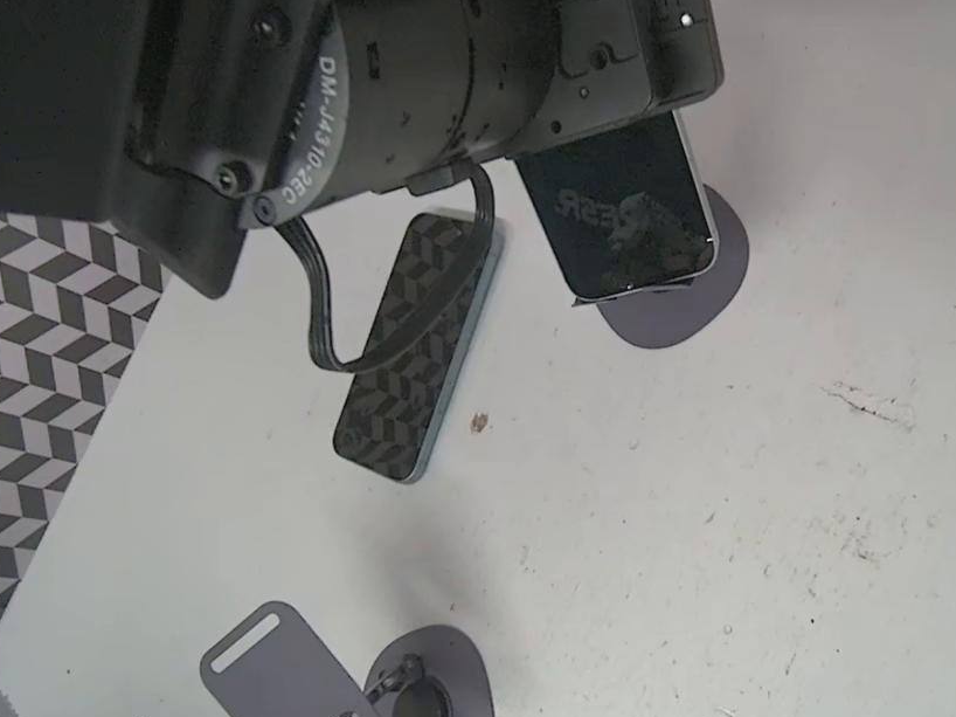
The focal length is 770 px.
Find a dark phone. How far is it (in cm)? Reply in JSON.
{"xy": [618, 195], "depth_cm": 32.1}
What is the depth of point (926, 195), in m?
0.353
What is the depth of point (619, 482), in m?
0.384
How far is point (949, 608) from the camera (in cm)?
30.6
